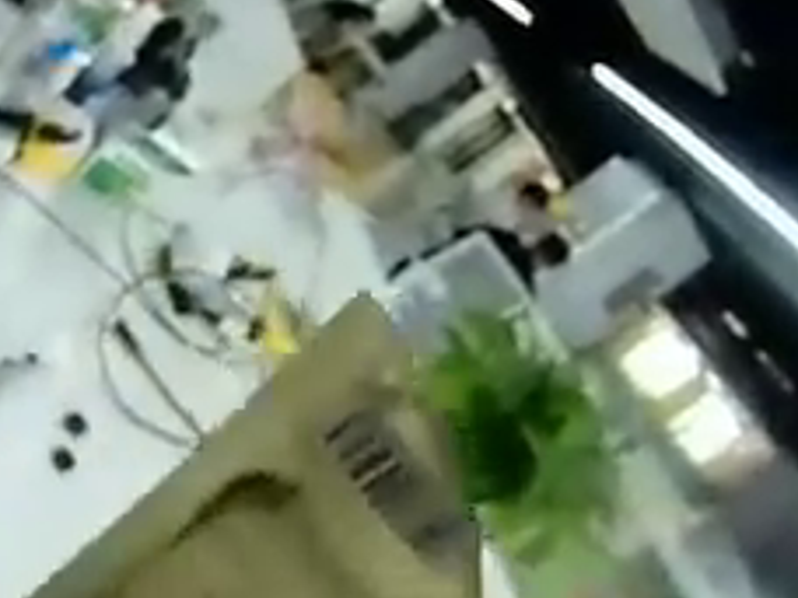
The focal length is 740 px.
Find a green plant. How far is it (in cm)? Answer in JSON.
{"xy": [533, 452], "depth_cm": 84.1}
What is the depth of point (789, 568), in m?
4.81
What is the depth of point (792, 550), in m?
4.85
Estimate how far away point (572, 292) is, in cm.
546.6
